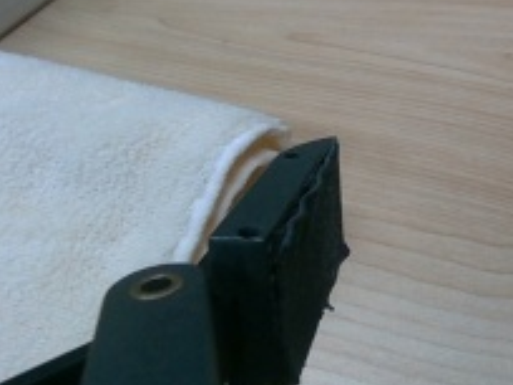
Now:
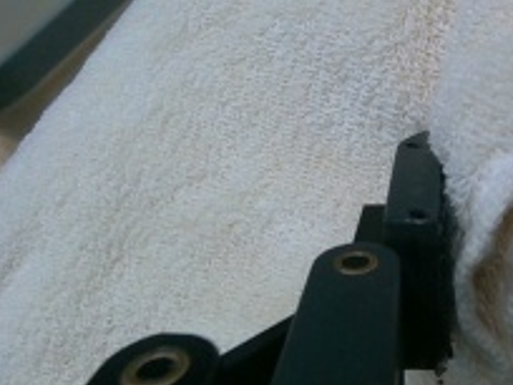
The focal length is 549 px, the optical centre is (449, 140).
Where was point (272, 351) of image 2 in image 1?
on the gripper
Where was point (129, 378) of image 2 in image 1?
on the gripper
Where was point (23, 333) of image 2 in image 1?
out of view
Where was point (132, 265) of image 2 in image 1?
out of view
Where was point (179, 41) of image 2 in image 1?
out of view
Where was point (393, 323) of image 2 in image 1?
on the gripper
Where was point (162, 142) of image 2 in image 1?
out of view
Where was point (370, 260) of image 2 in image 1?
on the gripper
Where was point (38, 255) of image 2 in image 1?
out of view
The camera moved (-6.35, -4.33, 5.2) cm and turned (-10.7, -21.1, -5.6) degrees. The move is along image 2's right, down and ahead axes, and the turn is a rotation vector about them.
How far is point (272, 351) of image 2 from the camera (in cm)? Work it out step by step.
Same point in image 1: it moves with the camera, so can't triangulate
Estimated depth ~ 6.4 cm
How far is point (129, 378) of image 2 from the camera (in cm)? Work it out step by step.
Same point in image 1: it moves with the camera, so can't triangulate
Estimated depth ~ 5.4 cm
